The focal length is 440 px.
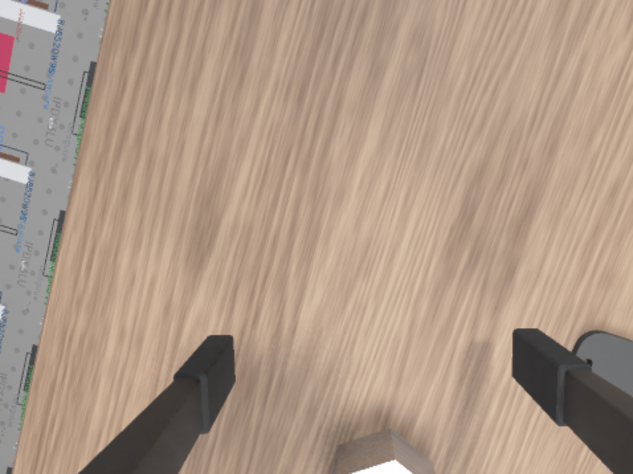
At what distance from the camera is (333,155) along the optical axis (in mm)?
161

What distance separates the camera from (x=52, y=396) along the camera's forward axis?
18.4 centimetres

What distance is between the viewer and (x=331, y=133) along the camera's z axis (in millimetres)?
160

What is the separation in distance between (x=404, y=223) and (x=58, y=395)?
156 millimetres

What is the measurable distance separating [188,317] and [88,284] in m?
0.041

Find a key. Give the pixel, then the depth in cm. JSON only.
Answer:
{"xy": [628, 366], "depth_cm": 15.9}

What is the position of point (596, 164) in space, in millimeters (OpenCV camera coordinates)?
(101, -26, 154)

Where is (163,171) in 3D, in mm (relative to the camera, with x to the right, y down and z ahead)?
(-57, -25, 167)

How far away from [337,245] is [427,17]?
8.7cm

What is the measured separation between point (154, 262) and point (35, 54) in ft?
3.728

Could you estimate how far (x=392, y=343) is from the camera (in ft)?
0.554

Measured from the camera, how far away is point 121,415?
0.599ft

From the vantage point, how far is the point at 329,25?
15.5cm

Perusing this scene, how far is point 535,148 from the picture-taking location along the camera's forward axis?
15.5 cm

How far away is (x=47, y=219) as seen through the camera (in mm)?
1098
